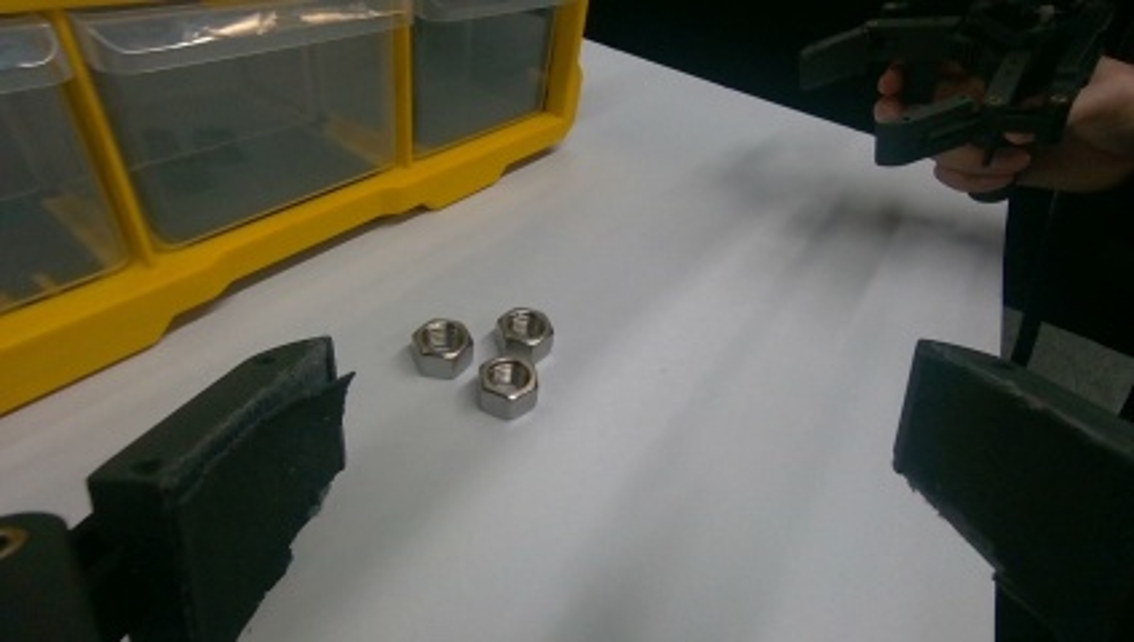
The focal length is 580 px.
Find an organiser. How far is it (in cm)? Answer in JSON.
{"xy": [60, 244], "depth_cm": 18.2}
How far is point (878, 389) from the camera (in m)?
0.256
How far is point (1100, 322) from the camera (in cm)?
121.8
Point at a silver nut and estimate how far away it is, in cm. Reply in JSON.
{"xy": [525, 333], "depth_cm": 23.9}
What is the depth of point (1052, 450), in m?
0.067
